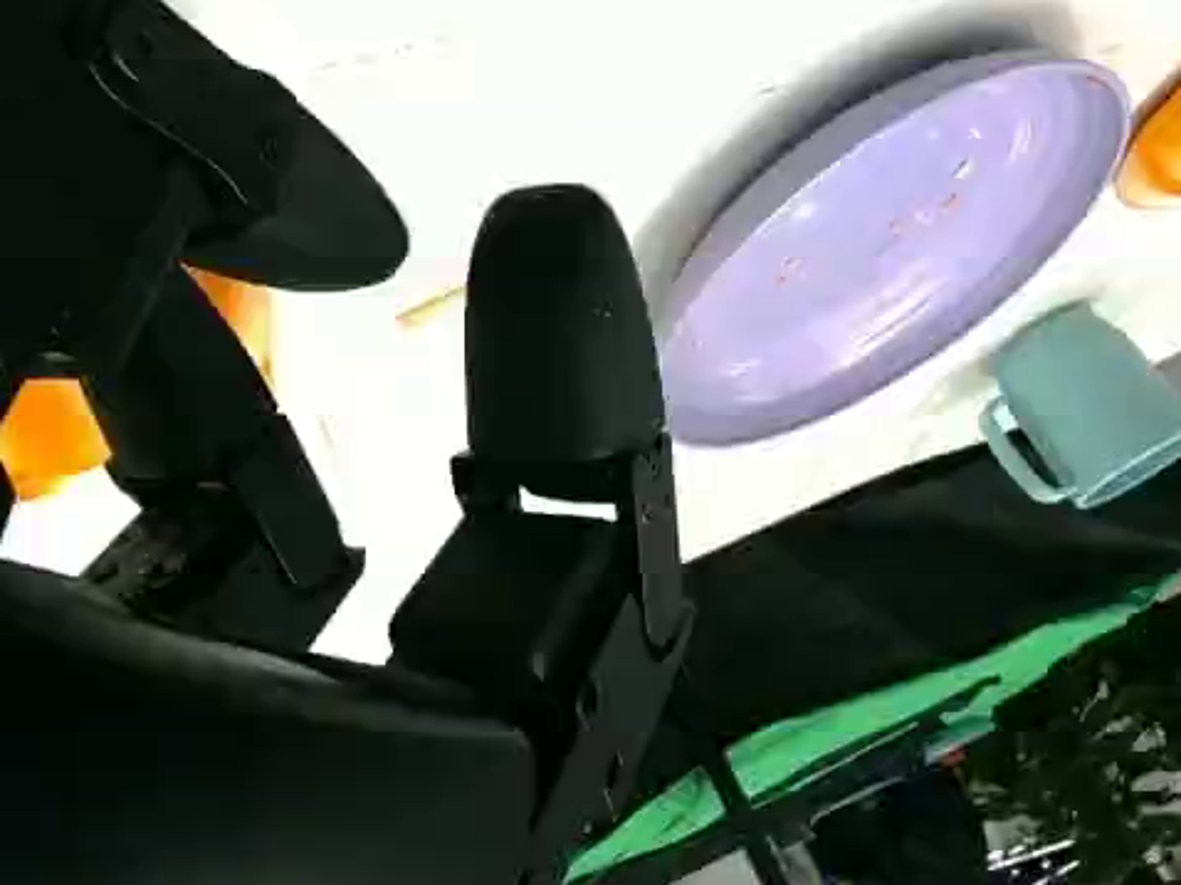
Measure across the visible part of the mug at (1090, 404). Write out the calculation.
True size ~ 9.2 cm
Edges: (1013, 475), (1144, 356)
Size in pixels = sqrt((1144 - 1013)**2 + (475 - 356)**2) = 177 px
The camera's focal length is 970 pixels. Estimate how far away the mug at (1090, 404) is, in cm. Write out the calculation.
Distance from the camera = focal length * true size / size in pixels = 970 * 9.2 / 177 = 50.4 cm
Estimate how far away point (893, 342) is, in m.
0.44
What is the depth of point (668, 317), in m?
0.33
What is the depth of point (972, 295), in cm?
42.0
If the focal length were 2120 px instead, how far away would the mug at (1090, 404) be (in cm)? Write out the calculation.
Distance from the camera = focal length * true size / size in pixels = 2120 * 9.2 / 177 = 110.2 cm
